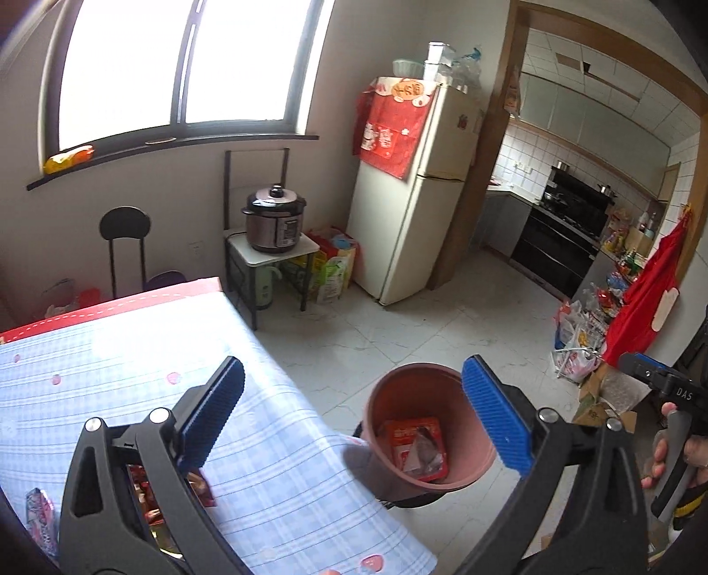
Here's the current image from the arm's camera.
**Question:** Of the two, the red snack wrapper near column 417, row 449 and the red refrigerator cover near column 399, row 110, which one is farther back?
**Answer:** the red refrigerator cover

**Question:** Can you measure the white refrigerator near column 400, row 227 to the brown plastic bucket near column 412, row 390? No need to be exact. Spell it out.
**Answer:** one thousand eighty-nine millimetres

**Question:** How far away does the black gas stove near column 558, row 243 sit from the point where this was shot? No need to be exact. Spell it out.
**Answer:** two thousand three hundred nine millimetres

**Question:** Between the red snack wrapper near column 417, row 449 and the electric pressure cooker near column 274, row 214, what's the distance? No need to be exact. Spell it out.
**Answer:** nine hundred ninety-eight millimetres

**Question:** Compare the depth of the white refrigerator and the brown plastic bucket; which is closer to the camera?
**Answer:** the brown plastic bucket

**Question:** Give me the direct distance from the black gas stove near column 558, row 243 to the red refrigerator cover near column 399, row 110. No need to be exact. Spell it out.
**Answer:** two thousand two hundred eighty-five millimetres

